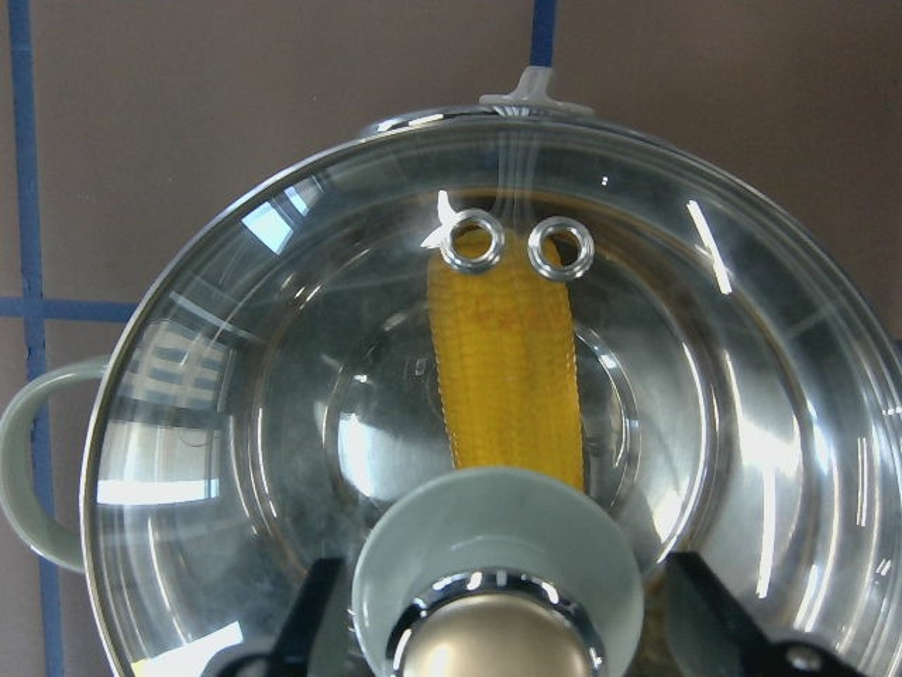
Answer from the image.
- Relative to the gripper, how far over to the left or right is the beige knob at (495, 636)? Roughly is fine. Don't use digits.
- four millimetres to the left
